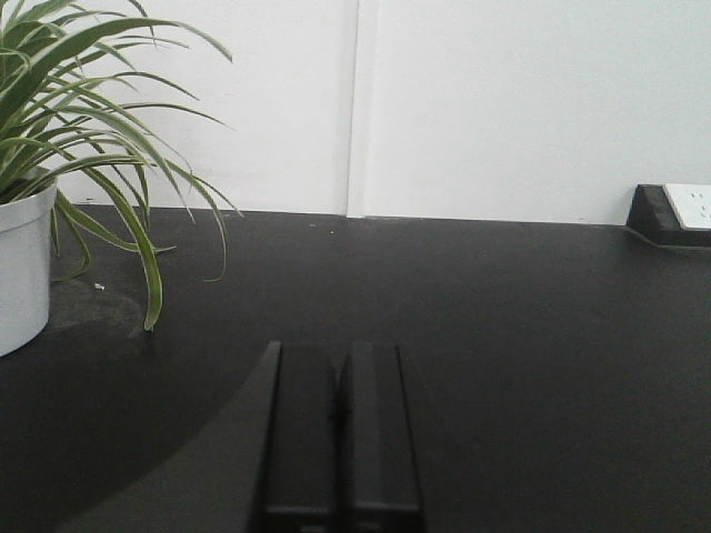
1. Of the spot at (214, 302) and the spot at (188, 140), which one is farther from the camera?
The spot at (188, 140)
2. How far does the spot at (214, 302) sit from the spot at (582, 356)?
0.346 metres
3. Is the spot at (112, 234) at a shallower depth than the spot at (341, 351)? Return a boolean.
False
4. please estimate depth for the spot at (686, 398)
0.436 metres
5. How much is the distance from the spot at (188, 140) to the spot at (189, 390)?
0.461 metres
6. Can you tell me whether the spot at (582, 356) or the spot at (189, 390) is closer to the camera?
The spot at (189, 390)
